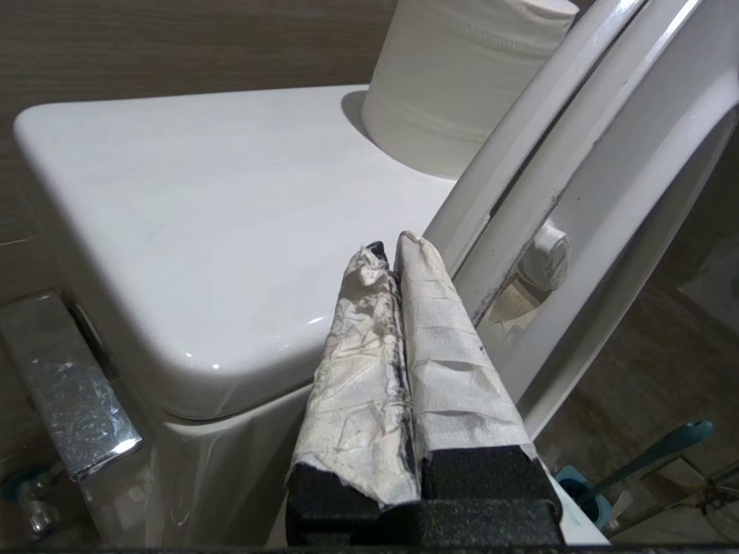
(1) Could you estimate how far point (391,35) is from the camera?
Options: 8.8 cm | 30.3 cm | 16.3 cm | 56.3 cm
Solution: 30.3 cm
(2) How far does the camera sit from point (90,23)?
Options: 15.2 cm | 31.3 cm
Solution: 31.3 cm
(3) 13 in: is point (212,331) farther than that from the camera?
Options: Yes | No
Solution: No
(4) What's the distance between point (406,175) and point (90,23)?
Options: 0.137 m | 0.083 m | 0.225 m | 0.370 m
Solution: 0.225 m
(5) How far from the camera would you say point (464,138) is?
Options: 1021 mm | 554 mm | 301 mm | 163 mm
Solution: 301 mm
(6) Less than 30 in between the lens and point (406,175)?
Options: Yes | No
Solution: Yes
